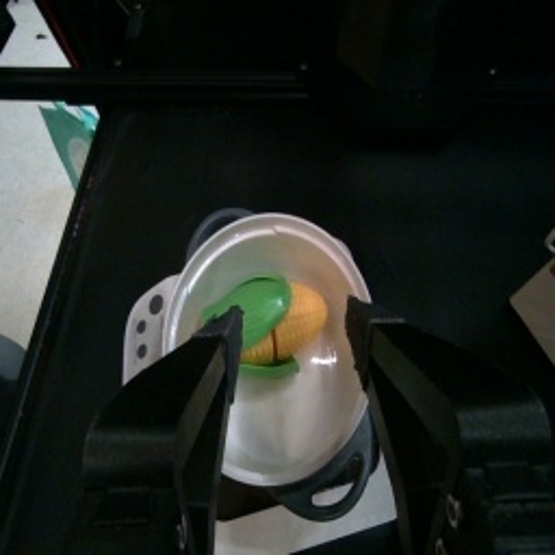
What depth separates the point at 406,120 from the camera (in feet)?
1.37
